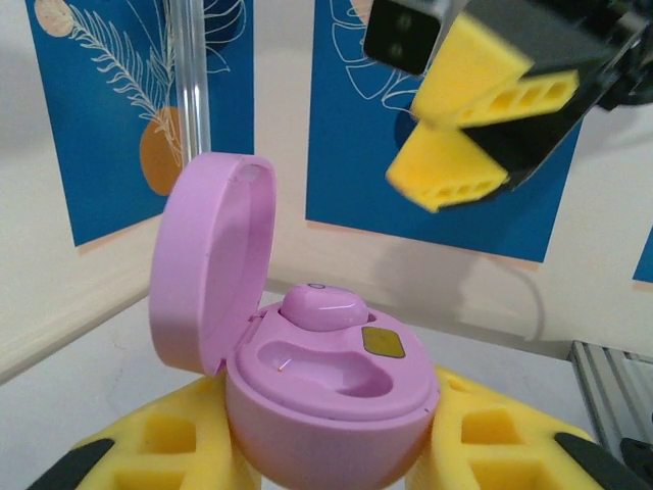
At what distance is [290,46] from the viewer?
675 mm

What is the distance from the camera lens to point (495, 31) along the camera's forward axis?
0.477 feet

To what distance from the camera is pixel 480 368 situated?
0.586 meters

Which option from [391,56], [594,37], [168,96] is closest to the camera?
[594,37]

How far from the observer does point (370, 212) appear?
720 mm

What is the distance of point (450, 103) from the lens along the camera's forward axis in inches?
5.85

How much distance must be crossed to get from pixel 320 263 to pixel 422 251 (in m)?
0.202

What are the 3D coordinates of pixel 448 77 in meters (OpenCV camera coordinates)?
(0.045, -0.062, 0.149)

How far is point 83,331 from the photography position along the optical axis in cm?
63.6

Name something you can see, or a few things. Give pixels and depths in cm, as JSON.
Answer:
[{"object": "pink case", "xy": [327, 398], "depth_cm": 6.2}]

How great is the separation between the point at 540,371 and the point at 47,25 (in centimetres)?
81.9

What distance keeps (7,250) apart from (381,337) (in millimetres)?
596

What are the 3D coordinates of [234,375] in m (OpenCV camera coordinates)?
(-0.016, 0.023, 0.069)

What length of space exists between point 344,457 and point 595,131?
653 mm

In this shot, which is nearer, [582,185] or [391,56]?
[391,56]

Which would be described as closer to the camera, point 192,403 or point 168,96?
point 192,403

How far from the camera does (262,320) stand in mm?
89

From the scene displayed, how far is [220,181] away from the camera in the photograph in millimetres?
64
